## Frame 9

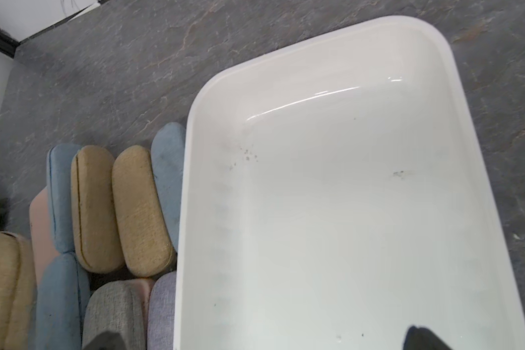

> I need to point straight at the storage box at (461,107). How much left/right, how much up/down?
5.5 inches right and 0.4 inches up
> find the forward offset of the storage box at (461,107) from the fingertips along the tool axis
6.5 inches
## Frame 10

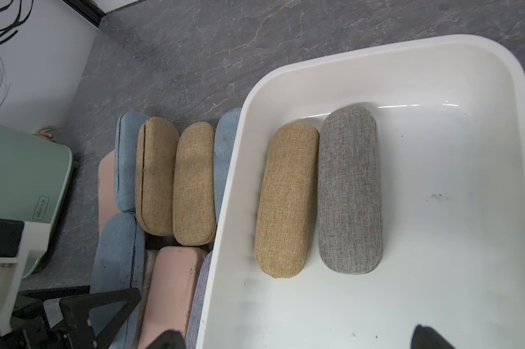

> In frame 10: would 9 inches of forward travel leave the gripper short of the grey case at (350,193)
no
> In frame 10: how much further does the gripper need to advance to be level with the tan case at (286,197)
7.2 inches
